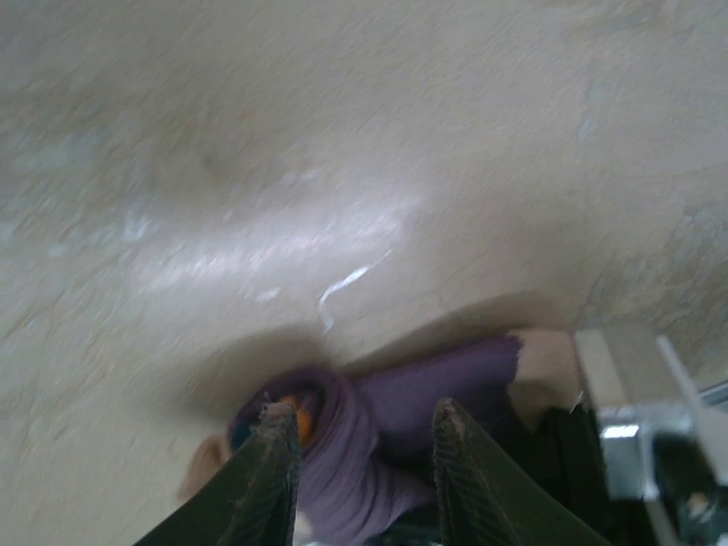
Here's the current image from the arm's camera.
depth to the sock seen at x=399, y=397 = 175 mm.
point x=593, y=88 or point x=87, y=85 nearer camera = Point x=87, y=85.
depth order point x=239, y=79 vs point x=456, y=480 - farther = Point x=239, y=79.
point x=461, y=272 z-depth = 168 mm.
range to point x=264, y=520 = 64 mm.
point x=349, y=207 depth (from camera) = 142 mm.
